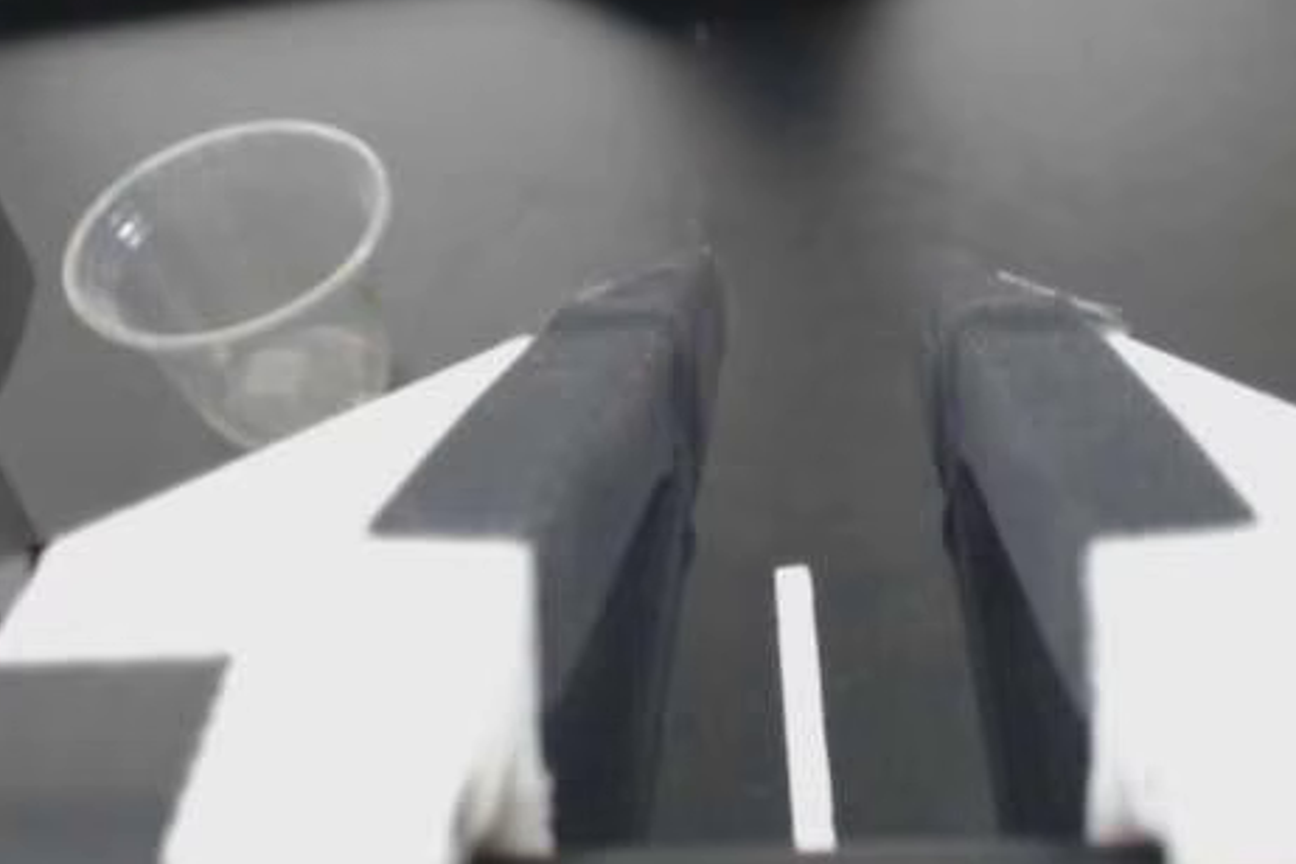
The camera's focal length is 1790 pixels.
How wide does the cup measure?
Answer:
8.7 centimeters.
Say the depth of the cup.
Answer:
57.4 centimeters.
